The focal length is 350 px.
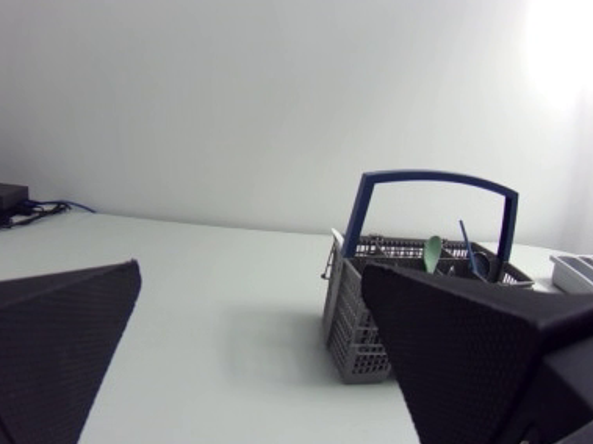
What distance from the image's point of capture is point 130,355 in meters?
0.326

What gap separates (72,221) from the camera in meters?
0.665

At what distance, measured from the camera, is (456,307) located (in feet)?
0.227

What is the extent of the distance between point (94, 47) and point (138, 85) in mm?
151

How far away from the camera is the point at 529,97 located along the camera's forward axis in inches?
32.71

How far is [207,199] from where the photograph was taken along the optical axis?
792 millimetres

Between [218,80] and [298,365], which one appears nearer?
[298,365]

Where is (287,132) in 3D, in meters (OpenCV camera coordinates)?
(-0.019, -0.200, 0.772)

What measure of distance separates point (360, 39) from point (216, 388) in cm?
74.8

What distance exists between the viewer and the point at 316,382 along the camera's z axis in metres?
0.342

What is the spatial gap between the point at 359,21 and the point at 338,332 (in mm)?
680

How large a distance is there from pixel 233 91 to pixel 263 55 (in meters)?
0.105

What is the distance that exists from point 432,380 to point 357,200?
29.1 cm

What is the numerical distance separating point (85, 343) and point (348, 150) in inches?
30.62

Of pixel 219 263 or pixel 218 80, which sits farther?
pixel 218 80

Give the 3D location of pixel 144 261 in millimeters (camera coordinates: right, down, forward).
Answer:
(-251, 71, 553)

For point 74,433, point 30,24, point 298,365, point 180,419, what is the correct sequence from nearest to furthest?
point 74,433 → point 180,419 → point 298,365 → point 30,24

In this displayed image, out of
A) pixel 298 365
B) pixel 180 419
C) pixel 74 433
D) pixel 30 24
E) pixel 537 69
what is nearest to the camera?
pixel 74 433

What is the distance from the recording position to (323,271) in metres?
0.626

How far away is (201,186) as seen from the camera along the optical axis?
781 mm

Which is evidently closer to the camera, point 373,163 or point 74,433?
point 74,433

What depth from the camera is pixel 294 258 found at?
66.4 centimetres

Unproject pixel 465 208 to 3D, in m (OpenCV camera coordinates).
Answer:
(0.464, -0.026, 0.895)
